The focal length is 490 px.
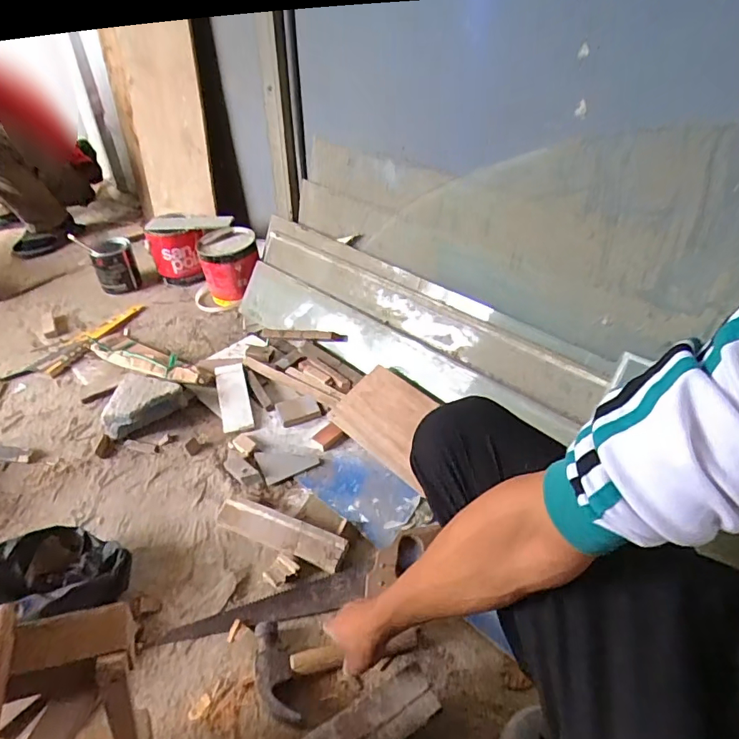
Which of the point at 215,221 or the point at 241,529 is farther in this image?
the point at 215,221

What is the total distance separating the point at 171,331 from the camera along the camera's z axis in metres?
1.198

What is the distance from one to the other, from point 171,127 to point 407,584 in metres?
1.206

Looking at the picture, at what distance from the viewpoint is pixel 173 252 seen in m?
1.284

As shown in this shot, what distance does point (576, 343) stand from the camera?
82.4 cm

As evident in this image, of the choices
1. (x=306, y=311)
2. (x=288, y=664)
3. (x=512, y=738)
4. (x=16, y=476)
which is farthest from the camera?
(x=306, y=311)

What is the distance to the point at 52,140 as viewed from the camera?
1.500 metres

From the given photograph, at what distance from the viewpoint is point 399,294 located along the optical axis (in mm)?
1002

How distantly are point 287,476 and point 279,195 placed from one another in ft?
2.148

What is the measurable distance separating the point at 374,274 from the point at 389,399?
285 millimetres

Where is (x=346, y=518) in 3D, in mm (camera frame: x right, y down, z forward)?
(-37, 245, 810)

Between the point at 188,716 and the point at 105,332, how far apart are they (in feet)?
2.935

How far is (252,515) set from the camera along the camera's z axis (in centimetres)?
78.7

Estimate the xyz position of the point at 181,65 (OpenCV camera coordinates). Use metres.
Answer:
(-0.414, -0.671, 1.089)

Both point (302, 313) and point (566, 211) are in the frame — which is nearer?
point (566, 211)

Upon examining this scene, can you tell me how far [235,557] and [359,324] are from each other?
52.2 cm

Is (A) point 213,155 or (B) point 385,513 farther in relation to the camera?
(A) point 213,155

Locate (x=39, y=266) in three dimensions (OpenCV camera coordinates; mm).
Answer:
(-1018, -316, 1521)

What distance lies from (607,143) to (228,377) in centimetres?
78.2

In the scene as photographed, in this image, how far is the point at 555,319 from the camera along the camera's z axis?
2.760ft

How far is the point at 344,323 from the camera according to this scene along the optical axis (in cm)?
107.4

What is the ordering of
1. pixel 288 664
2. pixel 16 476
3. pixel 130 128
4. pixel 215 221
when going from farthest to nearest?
pixel 130 128 > pixel 215 221 > pixel 16 476 > pixel 288 664

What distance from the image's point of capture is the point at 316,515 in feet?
2.721
